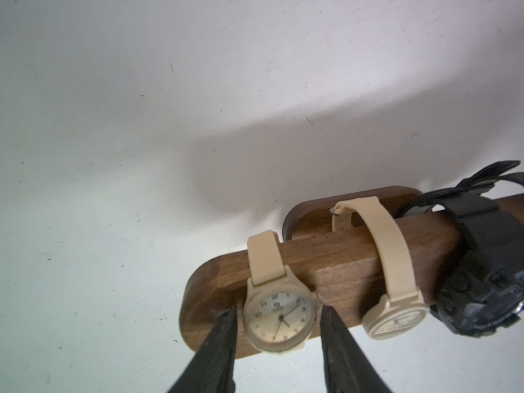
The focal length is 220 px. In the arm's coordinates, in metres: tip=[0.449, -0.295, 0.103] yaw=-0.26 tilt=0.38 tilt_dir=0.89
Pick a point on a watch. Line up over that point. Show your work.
Watch: at (281, 317)
Spot straight below the gripper: (280, 318)
Error right in the image ~ -0.001 m
Error up in the image ~ 0.003 m
Image right, in the arm's axes = (cos(yaw), sin(yaw)) = (cos(-0.26), sin(-0.26)) = (0.966, -0.257)
Image up, in the arm's axes = (-sin(yaw), cos(yaw)) = (0.257, 0.966)
Move = error right * image right + error up * image up = -0.001 * (0.966, -0.257) + 0.003 * (0.257, 0.966) = (0.000, 0.003) m
New position = tip + move = (0.449, -0.295) + (0.000, 0.003) = (0.449, -0.292) m
Length of the move = sqrt(0.000**2 + 0.003**2) = 0.003 m
Lined up already (within 0.02 m)? 0.003 < 0.02, so yes
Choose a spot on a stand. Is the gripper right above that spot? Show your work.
Stand: at (340, 268)
Spot straight below the gripper: (280, 318)
Error right in the image ~ 0.027 m
Error up in the image ~ 0.019 m
Image right, in the arm's axes = (cos(yaw), sin(yaw)) = (cos(-0.26), sin(-0.26)) = (0.966, -0.257)
Image up, in the arm's axes = (-sin(yaw), cos(yaw)) = (0.257, 0.966)
Move = error right * image right + error up * image up = 0.027 * (0.966, -0.257) + 0.019 * (0.257, 0.966) = (0.031, 0.011) m
New position = tip + move = (0.449, -0.295) + (0.031, 0.011) = (0.480, -0.284) m
Length of the move = sqrt(0.031**2 + 0.011**2) = 0.033 m
Lined up (within 0.02 m)? 0.033 >= 0.02, so no
